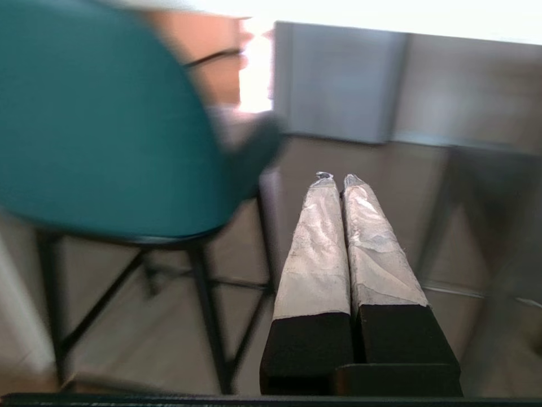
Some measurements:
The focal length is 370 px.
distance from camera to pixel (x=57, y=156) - 0.431m.
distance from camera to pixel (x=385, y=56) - 1.920m.
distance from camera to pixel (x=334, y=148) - 2.145m.
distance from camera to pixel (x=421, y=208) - 1.586m.
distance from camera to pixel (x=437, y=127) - 2.101m.
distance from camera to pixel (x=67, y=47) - 0.340m.
